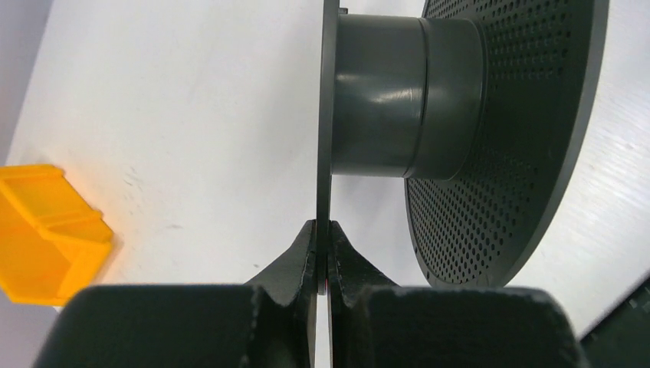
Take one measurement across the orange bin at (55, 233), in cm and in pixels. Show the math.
Real size ≈ 18.3 cm
Edge pixels: (56, 168), (56, 305)
Size in the image = 305 − 168 = 137 px
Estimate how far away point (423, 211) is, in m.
0.18
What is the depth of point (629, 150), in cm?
25.1
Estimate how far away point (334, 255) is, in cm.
10.0
